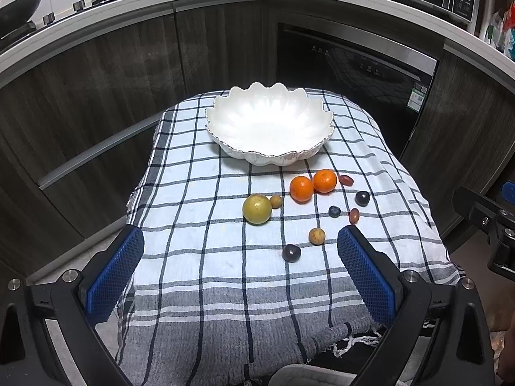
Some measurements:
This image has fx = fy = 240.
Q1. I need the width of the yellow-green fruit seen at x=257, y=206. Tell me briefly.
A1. The true width of the yellow-green fruit seen at x=257, y=206 is 46mm.

